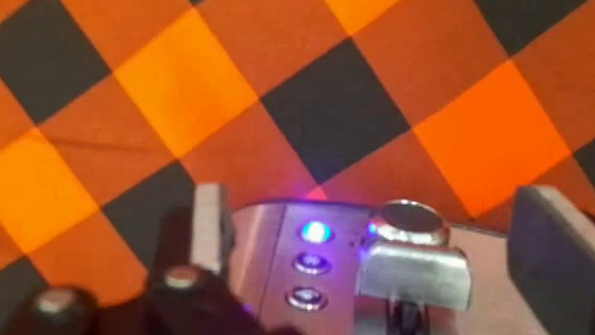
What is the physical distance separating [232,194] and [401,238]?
0.280 feet

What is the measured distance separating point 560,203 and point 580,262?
0.83 inches

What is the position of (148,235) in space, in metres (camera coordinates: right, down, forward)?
(-0.061, 0.027, 0.311)

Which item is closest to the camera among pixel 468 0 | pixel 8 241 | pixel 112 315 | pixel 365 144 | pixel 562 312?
pixel 112 315

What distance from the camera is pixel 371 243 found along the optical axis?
0.776ft

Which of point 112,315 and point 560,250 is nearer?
point 112,315

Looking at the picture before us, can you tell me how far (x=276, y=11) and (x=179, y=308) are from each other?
17.7 centimetres

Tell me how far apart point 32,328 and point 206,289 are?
27 millimetres

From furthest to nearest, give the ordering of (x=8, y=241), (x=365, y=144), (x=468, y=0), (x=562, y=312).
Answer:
(x=8, y=241) → (x=365, y=144) → (x=468, y=0) → (x=562, y=312)

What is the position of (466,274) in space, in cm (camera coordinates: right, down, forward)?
(4.8, 3.0, 22.8)

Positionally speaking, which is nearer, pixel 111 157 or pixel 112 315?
pixel 112 315

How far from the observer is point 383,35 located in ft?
0.900

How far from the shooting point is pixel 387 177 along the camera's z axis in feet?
0.955

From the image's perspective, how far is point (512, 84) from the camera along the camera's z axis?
27.5cm

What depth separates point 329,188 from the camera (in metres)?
0.296

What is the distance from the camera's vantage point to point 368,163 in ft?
0.952

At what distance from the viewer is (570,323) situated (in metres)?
0.144

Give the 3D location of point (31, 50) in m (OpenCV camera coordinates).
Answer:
(-0.104, -0.046, 0.292)

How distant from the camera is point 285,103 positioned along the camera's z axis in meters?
0.287

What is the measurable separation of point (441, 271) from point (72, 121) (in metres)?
0.156

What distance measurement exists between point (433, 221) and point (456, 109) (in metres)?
0.052

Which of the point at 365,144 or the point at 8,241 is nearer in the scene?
the point at 365,144

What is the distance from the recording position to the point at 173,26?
11.12 inches
